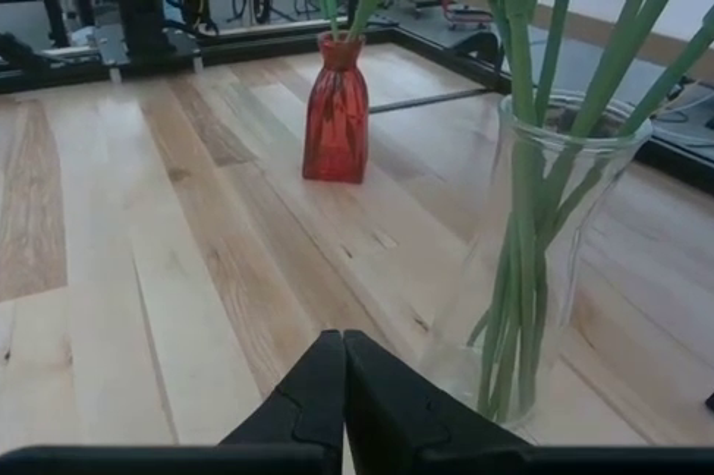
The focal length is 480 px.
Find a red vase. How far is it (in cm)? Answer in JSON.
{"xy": [339, 101], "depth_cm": 36.2}
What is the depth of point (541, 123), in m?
0.159
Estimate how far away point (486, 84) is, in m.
0.578
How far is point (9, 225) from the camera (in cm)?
35.8
